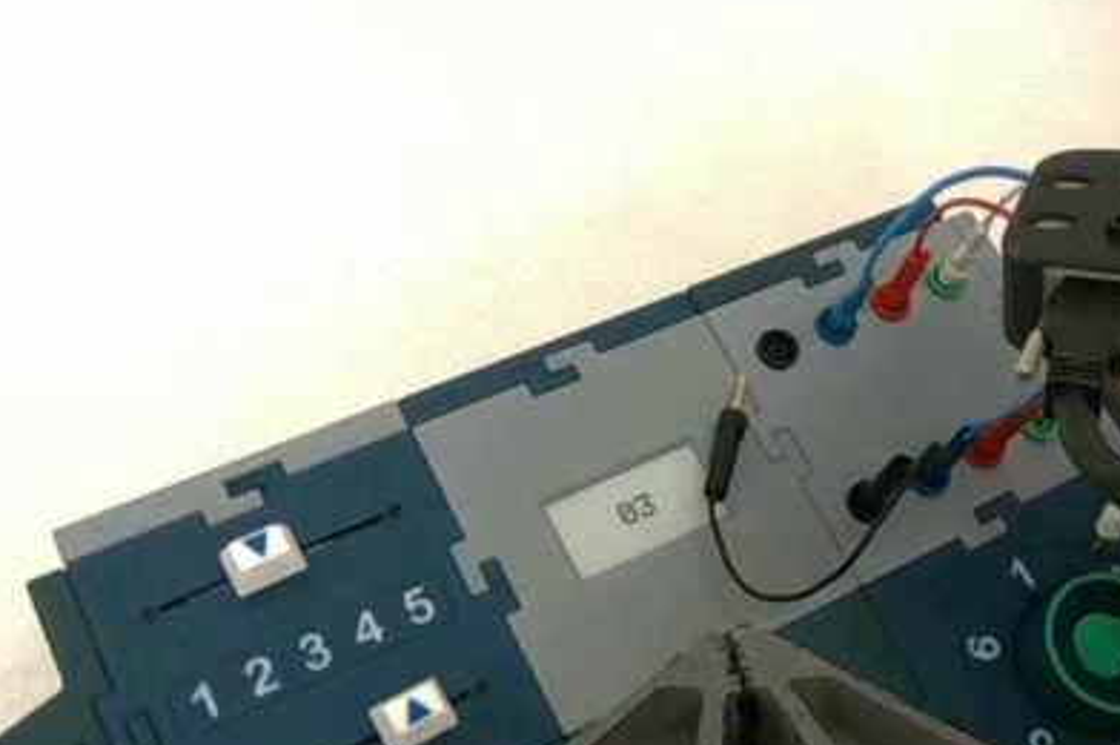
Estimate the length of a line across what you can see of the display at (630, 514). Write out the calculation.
True size ≈ 4.6 cm
Endpoints: (562, 544), (701, 484)
Apparent size = √((701 − 562)² + (544 − 484)²) = 151 px
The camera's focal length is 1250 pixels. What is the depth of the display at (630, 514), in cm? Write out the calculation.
Depth = focal length × true size / apparent size = 1250 × 4.6 / 151 = 38.1 cm
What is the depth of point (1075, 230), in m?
0.257
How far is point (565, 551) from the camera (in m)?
0.359
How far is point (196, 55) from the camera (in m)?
0.489
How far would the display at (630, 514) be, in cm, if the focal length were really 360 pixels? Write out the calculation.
Depth = focal length × true size / apparent size = 360 × 4.6 / 151 = 11.0 cm
